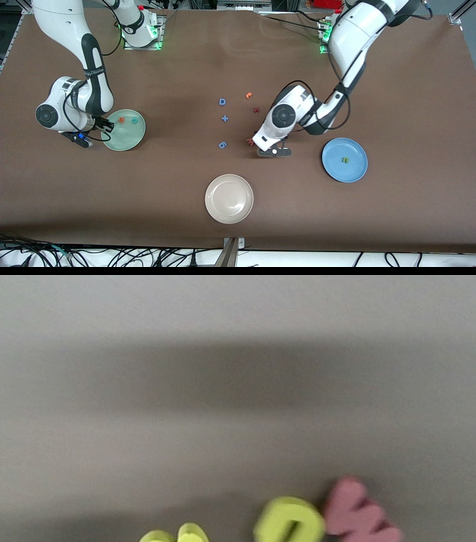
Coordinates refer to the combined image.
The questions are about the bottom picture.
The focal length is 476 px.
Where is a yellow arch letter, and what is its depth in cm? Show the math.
Pixel: (287, 527)
Edge pixels: (261, 514), (322, 540)
Size in pixels = sqrt((322 - 261)**2 + (540 - 514)**2) = 66 px
Real size ~ 2.9 cm
Depth = focal length * real size / size in pixels = 476 * 2.9 / 66 = 20.9 cm
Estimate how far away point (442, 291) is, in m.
0.190
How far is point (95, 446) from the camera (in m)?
0.202
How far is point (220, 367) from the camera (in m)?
0.195
